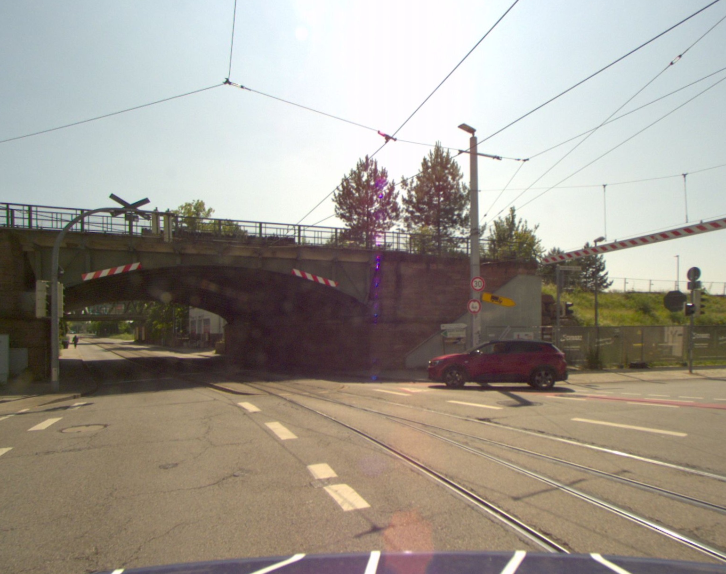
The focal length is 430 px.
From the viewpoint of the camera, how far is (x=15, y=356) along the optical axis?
16340 millimetres

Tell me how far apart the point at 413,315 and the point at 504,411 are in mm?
12382

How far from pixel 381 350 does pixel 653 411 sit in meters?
12.7

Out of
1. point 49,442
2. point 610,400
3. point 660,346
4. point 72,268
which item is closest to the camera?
point 49,442

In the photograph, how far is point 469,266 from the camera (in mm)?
22350

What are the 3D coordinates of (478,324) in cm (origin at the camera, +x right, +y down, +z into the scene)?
(609, 202, 2211)

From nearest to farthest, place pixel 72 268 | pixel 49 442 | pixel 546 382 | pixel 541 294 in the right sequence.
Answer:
pixel 49 442 → pixel 546 382 → pixel 72 268 → pixel 541 294

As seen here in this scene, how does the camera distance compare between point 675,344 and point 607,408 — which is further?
point 675,344

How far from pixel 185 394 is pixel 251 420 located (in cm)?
582

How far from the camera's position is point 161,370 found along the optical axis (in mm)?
22395

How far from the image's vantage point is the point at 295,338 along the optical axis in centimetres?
2826

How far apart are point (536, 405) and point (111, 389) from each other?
15056 millimetres

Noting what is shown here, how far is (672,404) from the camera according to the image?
32.0 ft

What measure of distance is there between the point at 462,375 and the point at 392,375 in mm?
6619

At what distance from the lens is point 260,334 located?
33.6 m

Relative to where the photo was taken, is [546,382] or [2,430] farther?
[546,382]

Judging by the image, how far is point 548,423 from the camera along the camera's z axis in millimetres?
7499

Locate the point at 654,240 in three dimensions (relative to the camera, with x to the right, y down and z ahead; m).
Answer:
(7.92, -1.23, 11.55)

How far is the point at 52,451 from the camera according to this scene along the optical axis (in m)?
6.69

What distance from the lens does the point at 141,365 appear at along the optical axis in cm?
2781

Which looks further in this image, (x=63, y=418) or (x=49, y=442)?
(x=63, y=418)

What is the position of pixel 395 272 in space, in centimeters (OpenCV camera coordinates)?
(168, -66, 2133)

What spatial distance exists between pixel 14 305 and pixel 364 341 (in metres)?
14.4
